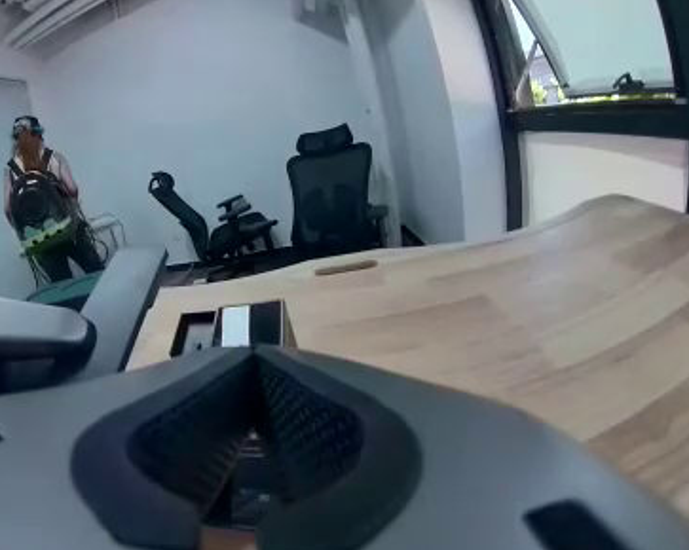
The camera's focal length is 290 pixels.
The spot at (281,150) is at a depth of 206 centimetres.
In this image, the depth of the spot at (276,173) is roughly 213 centimetres.
Of the spot at (331,84) and the spot at (416,296), the one in front from the camera's view is the spot at (416,296).
The depth at the spot at (18,110) is 117 centimetres.
The estimated depth of the spot at (88,21) from the camera is 122 centimetres.
The depth of the spot at (27,14) is 82 centimetres.
